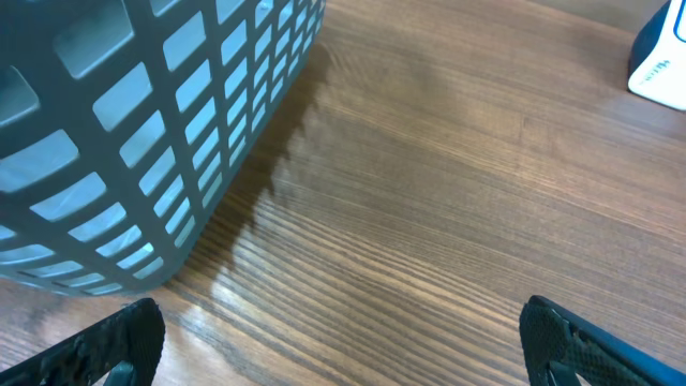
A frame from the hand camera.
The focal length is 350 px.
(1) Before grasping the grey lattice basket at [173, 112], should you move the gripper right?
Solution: No
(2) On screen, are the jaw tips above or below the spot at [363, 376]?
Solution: In the photo, the jaw tips are above the spot at [363, 376].
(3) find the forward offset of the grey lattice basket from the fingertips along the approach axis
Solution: 78 mm in the pointing direction.
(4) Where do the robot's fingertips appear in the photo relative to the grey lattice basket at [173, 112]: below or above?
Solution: In the photo, the robot's fingertips are below the grey lattice basket at [173, 112].
